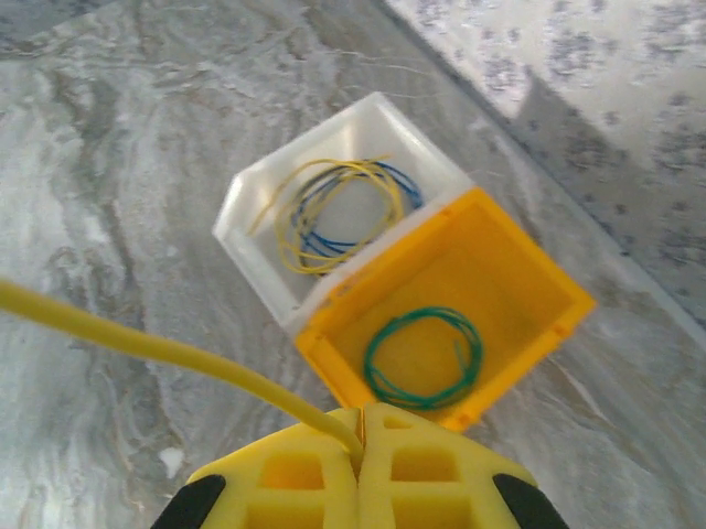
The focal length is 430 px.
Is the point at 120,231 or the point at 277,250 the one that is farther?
the point at 120,231

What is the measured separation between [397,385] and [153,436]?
197mm

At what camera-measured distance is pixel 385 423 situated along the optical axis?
82 mm

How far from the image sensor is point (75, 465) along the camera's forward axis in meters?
0.331

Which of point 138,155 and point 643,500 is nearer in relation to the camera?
point 643,500

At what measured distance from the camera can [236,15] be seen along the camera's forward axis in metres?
0.517

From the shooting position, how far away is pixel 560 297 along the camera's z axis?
300 mm

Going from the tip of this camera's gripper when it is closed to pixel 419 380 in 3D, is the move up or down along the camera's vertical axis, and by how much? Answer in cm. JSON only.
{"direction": "down", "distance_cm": 5.6}

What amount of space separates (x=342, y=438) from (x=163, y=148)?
446 mm

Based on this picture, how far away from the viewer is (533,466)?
0.324m

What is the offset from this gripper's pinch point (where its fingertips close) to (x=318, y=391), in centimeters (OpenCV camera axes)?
(-3.0, 6.7, 25.5)

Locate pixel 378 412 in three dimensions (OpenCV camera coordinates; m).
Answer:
(0.005, 0.030, 0.086)

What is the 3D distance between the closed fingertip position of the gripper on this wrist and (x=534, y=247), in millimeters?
254

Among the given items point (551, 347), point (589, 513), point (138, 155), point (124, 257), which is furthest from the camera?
point (138, 155)

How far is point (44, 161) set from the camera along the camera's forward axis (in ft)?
1.448

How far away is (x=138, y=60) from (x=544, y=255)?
48.6cm

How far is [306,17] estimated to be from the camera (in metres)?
0.514

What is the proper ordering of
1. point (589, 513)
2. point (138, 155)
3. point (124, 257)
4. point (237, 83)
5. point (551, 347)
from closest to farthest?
point (551, 347)
point (589, 513)
point (124, 257)
point (138, 155)
point (237, 83)

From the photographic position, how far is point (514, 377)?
274 mm

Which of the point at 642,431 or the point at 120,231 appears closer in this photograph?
the point at 642,431

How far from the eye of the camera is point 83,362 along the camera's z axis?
0.361 metres

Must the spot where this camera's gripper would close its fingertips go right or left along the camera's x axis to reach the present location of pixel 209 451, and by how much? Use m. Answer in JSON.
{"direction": "left", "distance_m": 0.114}

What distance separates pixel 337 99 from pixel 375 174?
0.443 feet

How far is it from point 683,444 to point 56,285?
1.772ft

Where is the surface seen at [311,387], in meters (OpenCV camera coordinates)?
(-0.035, 0.100, 0.350)

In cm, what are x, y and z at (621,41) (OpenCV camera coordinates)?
(19.4, -16.2, 30.9)

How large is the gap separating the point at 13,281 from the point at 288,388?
274 millimetres
